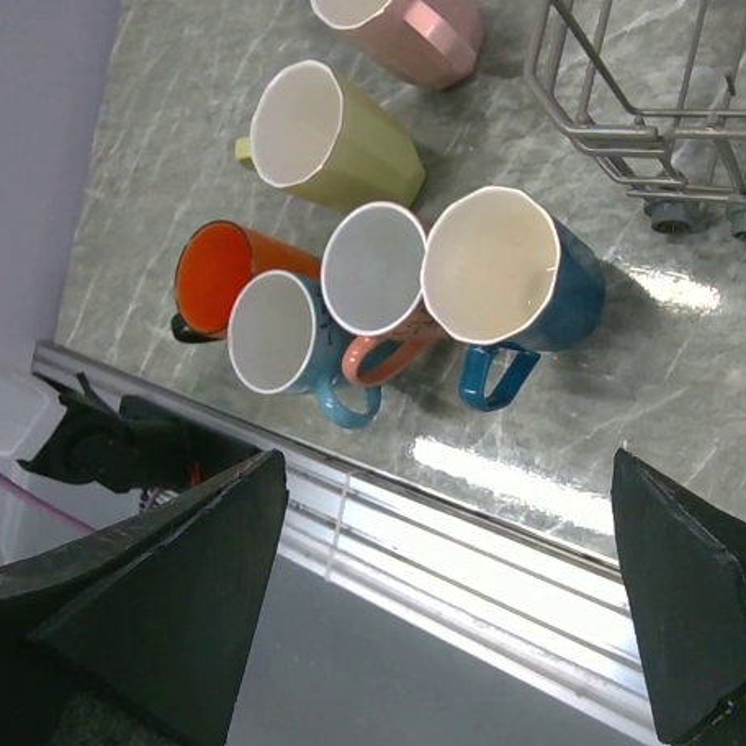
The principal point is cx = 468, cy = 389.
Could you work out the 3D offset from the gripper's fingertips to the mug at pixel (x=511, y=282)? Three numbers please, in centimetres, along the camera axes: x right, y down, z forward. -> (3.0, -7.8, 21.0)
